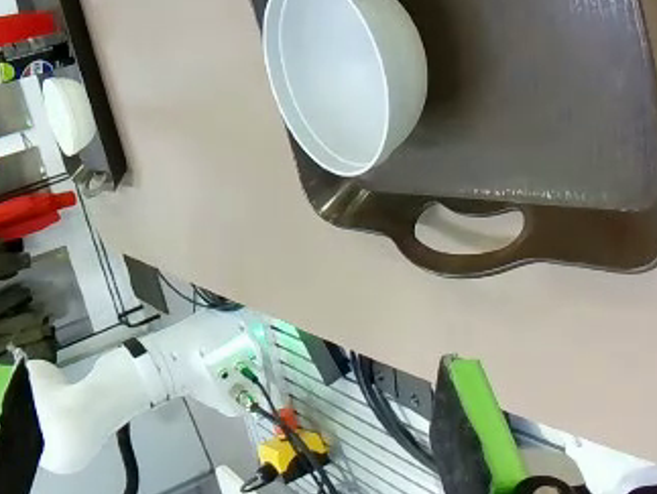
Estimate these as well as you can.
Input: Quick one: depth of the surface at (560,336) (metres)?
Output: 0.390 metres, roughly.
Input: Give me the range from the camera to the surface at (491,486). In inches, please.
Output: About 4.1 inches from the camera.
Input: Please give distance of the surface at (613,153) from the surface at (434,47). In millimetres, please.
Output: 118 millimetres or so.
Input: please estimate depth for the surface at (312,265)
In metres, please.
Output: 0.604 metres, roughly.
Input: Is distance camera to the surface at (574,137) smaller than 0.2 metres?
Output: No.
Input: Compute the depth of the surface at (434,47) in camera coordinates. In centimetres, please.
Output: Around 38.2 centimetres.
